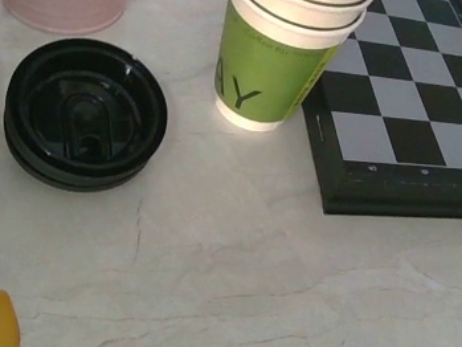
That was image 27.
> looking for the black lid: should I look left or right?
left
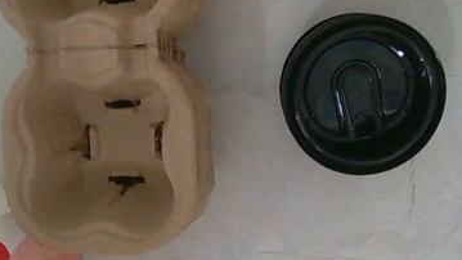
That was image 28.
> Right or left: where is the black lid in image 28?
right
